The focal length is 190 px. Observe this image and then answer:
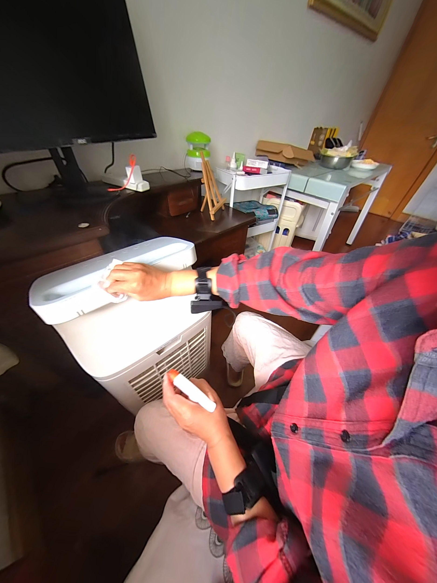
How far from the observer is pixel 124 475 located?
81.1cm

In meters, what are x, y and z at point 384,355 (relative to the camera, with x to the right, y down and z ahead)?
(0.176, 0.068, 0.196)

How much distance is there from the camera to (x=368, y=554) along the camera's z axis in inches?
5.19

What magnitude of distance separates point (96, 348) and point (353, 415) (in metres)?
0.479

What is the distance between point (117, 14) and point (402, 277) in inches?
35.88

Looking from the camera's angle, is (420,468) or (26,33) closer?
(420,468)

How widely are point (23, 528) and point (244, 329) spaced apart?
89.7 cm

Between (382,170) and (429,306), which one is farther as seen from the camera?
(382,170)

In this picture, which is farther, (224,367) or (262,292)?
(224,367)

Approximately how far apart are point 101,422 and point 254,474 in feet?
3.339

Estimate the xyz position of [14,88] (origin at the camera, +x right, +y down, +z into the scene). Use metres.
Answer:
(-0.653, -0.650, 0.594)

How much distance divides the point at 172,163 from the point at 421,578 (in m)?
1.569

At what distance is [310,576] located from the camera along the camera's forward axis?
195mm

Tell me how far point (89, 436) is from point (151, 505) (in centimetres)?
40.9

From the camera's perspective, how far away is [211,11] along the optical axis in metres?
0.404

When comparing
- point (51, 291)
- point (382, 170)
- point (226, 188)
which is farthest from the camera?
point (382, 170)

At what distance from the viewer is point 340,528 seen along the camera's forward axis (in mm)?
157

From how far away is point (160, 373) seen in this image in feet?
1.780

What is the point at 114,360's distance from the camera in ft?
1.422

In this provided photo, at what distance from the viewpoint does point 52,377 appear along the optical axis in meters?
0.926

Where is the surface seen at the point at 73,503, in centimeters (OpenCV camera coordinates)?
(-52.5, 76.9, 67.2)

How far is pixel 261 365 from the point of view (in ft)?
1.753

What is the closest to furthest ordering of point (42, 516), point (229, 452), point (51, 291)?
point (229, 452)
point (51, 291)
point (42, 516)
